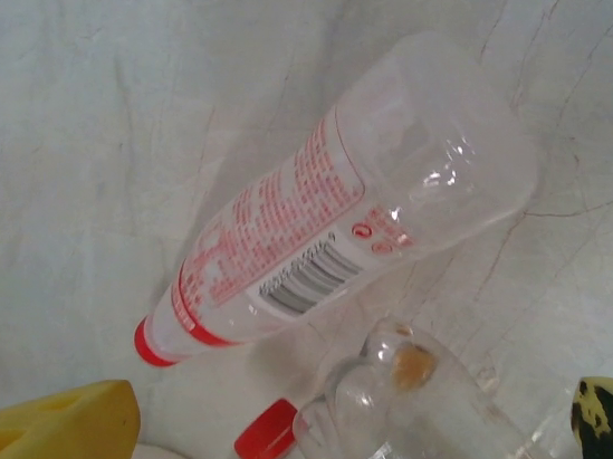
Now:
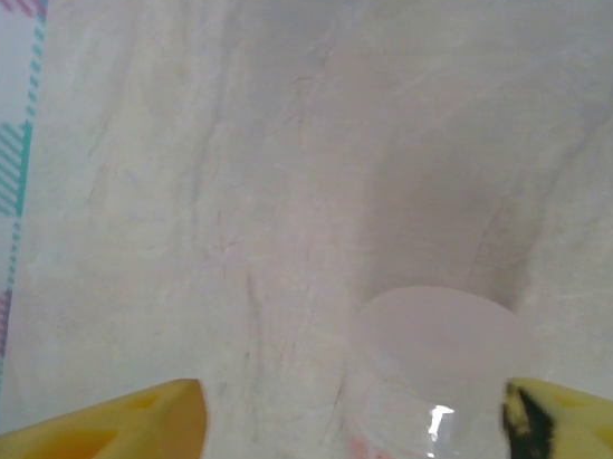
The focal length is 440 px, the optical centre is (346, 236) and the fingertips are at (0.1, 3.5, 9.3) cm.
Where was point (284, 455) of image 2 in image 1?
[158, 239]
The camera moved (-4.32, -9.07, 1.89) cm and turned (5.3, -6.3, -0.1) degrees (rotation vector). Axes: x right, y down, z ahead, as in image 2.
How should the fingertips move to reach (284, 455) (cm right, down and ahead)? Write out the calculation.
Same point in image 1: (158, 239)
Lens distortion: small
With the camera's turn undone = (158, 239) rotated by (-5.3, 6.3, 0.1) degrees = (212, 279)
Disparity in y = 279 - 455 = -176 px
Pixels from centre = 279 - 236 = 43 px
Depth = (focal length * move down - pixels from centre * move ahead) / disparity = (440 * (-9.07) - 43 * 1.89) / (-176) = (-3990.8 - 81.27) / (-176) = -4072.07 / (-176) = 23.1 cm
Right of the camera = (x - centre x) * depth / focal length = (284 - 346) * 23.1 / 440 = -3.3 cm
Down from the camera = (y - centre y) * depth / focal length = (455 - 236) * 23.1 / 440 = 11.5 cm
Offset = (right, down, depth) - fingertips = (-3.3, 11.5, 23.1) - (0.1, 3.5, 9.3) = (-3.4, 8.0, 13.8) cm
Would the fingertips close on that exact spot? no
